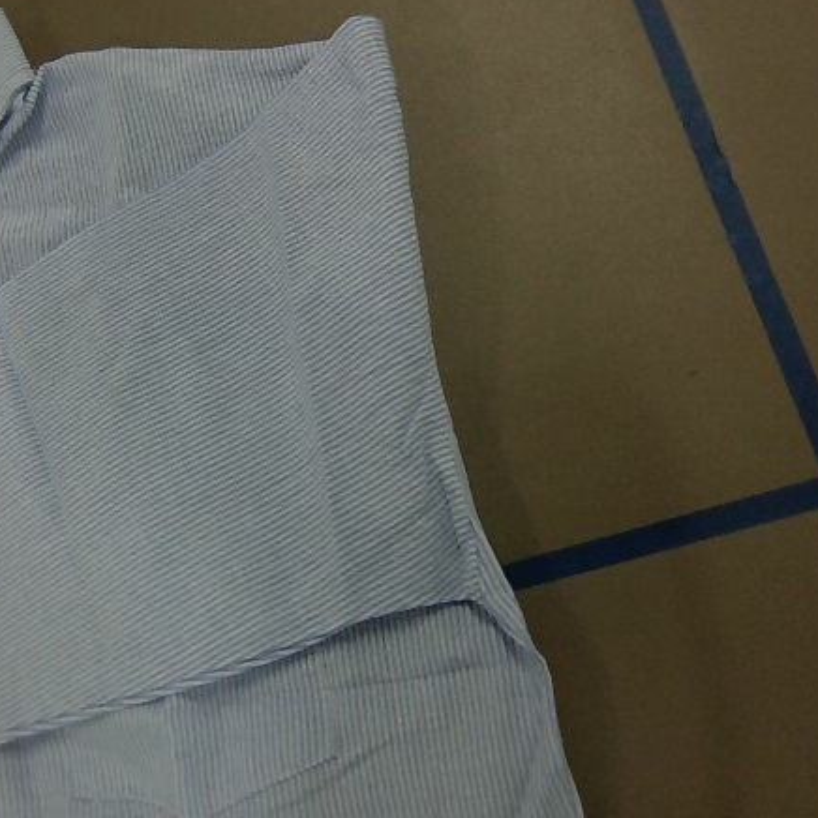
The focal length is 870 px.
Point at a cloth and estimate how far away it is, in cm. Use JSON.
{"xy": [143, 462], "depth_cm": 34.3}
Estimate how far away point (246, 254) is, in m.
0.352
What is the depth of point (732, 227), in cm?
32.1
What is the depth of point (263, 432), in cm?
33.5
